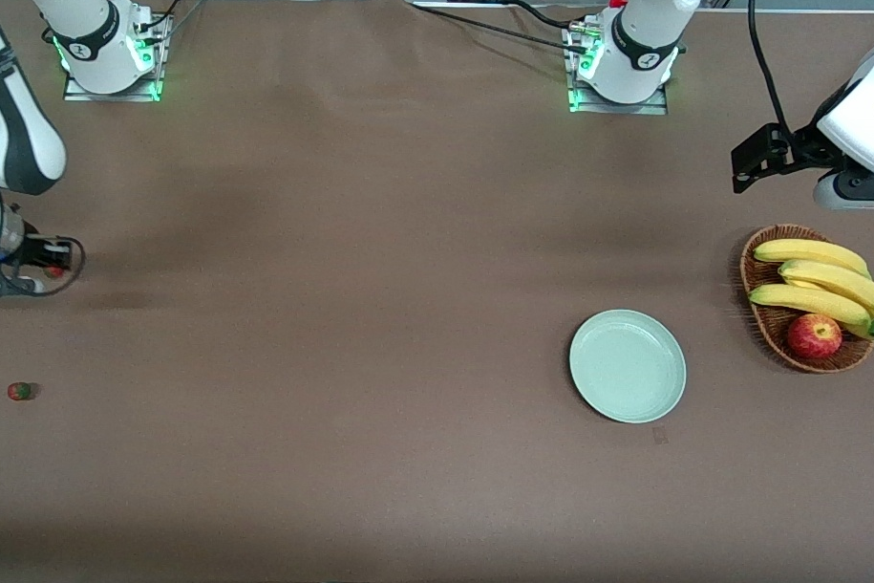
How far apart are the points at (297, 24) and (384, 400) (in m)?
0.81
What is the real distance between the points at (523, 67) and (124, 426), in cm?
103.2
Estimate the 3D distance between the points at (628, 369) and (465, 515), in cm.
37.5
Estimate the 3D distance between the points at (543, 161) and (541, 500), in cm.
63.2
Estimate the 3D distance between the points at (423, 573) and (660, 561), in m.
0.37
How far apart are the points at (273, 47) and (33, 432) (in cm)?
86.8
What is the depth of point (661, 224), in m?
1.16
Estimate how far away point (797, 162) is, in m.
0.59
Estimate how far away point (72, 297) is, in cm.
112.1
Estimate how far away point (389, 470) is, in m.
1.02
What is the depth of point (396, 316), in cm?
110.5
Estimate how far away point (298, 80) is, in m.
1.25
